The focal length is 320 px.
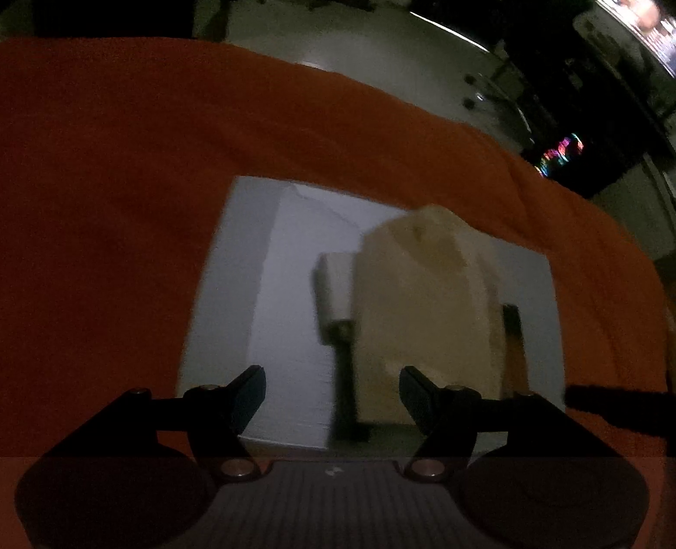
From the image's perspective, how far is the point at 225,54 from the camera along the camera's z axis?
0.381 metres

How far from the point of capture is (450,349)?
0.172 metres

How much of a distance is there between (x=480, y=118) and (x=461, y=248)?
62.08 inches

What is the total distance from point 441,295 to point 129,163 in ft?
1.036

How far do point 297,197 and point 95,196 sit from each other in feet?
0.678

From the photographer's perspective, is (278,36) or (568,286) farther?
(278,36)

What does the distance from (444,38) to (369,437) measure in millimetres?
2653

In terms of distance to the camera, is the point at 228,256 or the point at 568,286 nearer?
the point at 228,256

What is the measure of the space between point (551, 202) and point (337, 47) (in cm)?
138.4

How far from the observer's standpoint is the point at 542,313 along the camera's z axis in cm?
33.2

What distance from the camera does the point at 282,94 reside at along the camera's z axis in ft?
1.224

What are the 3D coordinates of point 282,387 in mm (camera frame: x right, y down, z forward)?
(-42, 84, 230)

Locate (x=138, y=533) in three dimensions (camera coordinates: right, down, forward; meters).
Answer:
(-0.033, 0.041, 0.032)

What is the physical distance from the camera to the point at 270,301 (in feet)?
0.839

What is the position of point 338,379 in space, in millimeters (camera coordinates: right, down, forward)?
(1, 82, 244)

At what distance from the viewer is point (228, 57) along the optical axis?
0.379 meters

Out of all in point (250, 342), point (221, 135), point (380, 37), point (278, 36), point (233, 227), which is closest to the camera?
point (250, 342)

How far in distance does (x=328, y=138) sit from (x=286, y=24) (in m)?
1.577

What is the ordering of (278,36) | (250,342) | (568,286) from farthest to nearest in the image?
1. (278,36)
2. (568,286)
3. (250,342)

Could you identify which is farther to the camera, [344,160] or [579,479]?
[344,160]

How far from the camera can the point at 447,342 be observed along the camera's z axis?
0.174 m

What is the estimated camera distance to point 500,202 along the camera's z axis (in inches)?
16.61

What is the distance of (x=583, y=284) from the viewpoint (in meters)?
0.429
